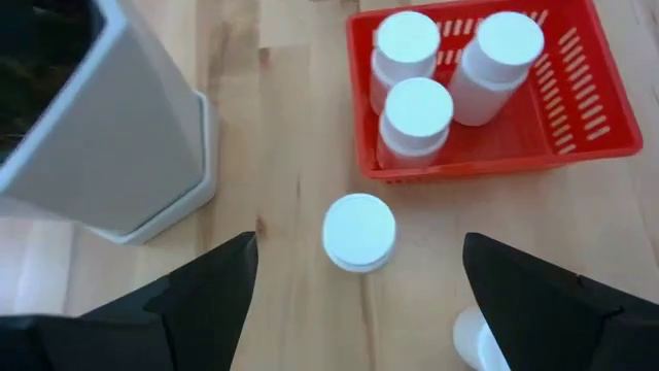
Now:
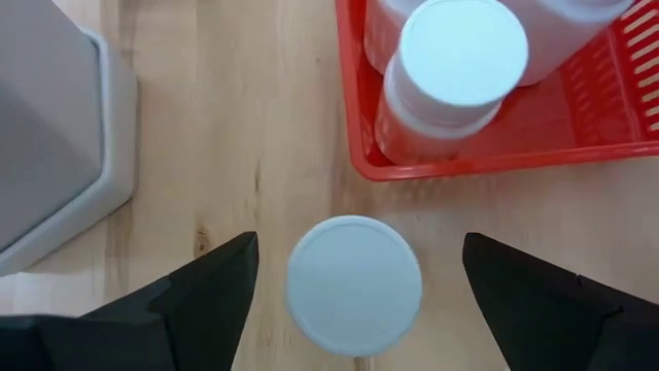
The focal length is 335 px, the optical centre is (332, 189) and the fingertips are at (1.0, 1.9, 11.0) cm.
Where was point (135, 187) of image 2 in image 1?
[216, 191]
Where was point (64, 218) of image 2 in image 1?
[175, 208]
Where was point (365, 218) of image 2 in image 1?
[365, 194]
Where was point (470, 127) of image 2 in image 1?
[428, 148]
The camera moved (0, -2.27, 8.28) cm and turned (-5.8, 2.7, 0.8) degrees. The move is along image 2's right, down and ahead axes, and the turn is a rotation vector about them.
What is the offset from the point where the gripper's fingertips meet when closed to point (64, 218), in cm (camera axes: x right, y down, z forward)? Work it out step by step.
In image 1: (175, 208)
Lens distortion: small
With the camera's turn undone = (175, 208) rotated by (5.8, -2.7, -0.8) degrees = (156, 176)
Parallax in x = 156 - 64 = 92 px
Pixels from centre = 156 - 332 = -176 px
Depth = (focal length · move right - pixels from centre · move ahead) / parallax = (335 · 0 - (-176) · 8.28) / 92 = (0 - (-1457.28)) / 92 = 1457.28 / 92 = 15.8 cm
Right of the camera ≈ -12.8 cm
Down from the camera ≈ 1.4 cm
From the fingertips = (right, down, depth) - fingertips = (-12.8, 1.4, 15.8) - (1.0, 1.9, 11.0) = (-13.8, -0.5, 4.8) cm
Between the fingers? no
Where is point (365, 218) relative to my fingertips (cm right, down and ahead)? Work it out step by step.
In image 1: (365, 194)
Lens distortion: small
With the camera's turn undone = (365, 194) rotated by (5.8, -2.7, -0.8) degrees = (349, 160)
Parallax in y = 160 - 218 = -58 px
Pixels from centre = 160 - 189 = -29 px
Depth = (focal length · move down - pixels from centre · move ahead) / parallax = (335 · (-2.27) - (-29) · 8.28) / (-58) = (-760.45 - (-240.12)) / (-58) = -520.33 / (-58) = 9.0 cm
Right of the camera = (x - centre x) · depth / focal length = (365 - 332) · 9.0 / 335 = 0.9 cm
Down from the camera = (y - centre y) · depth / focal length = (218 - 189) · 9.0 / 335 = 0.8 cm
From the fingertips = (right, down, depth) - fingertips = (0.9, 0.8, 9.0) - (1.0, 1.9, 11.0) = (-0.1, -1.1, -2.0) cm
Between the fingers? maybe
